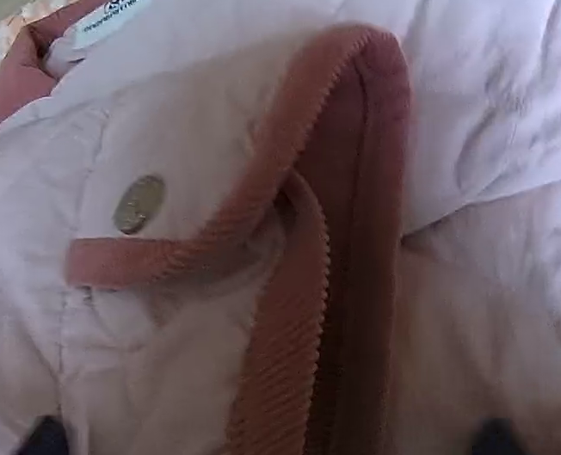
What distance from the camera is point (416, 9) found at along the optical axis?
0.490 feet

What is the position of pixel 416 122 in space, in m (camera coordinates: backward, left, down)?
(-0.136, -0.036, -0.028)

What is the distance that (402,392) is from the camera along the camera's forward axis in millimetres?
119

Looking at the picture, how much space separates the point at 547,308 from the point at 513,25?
0.256 feet

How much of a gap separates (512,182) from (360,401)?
0.069 meters

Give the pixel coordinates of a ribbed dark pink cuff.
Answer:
[320, 319]

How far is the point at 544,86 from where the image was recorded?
121 mm

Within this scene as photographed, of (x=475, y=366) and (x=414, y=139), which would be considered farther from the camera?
(x=414, y=139)

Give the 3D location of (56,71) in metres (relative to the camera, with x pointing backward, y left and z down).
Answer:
(-0.341, 0.157, -0.114)

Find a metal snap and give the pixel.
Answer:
(139, 216)

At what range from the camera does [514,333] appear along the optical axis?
114 millimetres

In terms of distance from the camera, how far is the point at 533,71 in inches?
4.88

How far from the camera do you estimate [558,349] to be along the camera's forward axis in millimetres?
107

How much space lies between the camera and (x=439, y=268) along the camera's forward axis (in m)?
0.132

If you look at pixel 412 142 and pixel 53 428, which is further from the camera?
pixel 412 142

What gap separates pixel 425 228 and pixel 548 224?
1.33 inches

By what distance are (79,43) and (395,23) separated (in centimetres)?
27.6

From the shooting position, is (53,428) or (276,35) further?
(276,35)

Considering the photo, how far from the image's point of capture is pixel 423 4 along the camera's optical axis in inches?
5.85
